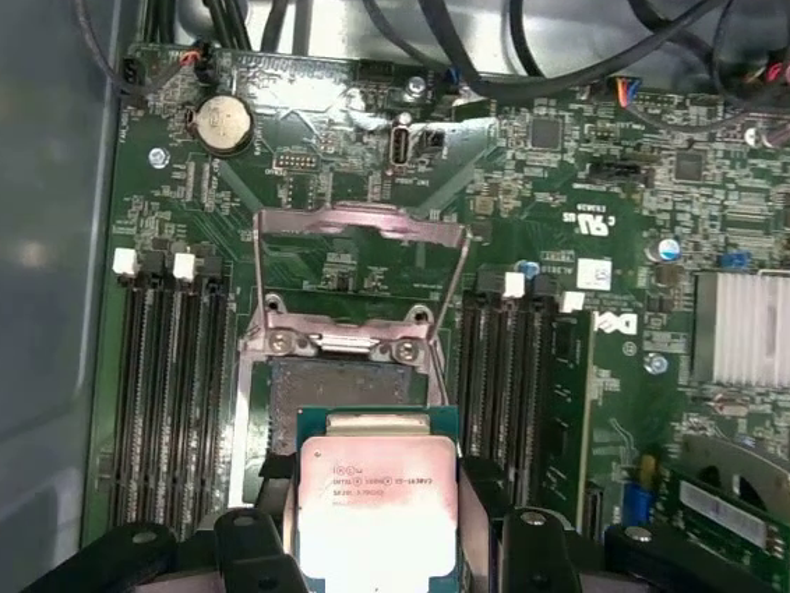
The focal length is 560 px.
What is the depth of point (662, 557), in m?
0.10
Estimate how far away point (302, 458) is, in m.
0.15
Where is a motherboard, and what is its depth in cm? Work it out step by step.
Position in the image: (519, 251)
Opposite edges: (103, 296), (750, 296)
Size in the image = 750 − 103 = 647 px
Real size ≈ 24.0 cm
Distance from the camera = focal length × real size / size in the image = 560 × 24.0 / 647 = 20.8 cm
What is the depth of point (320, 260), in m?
0.21
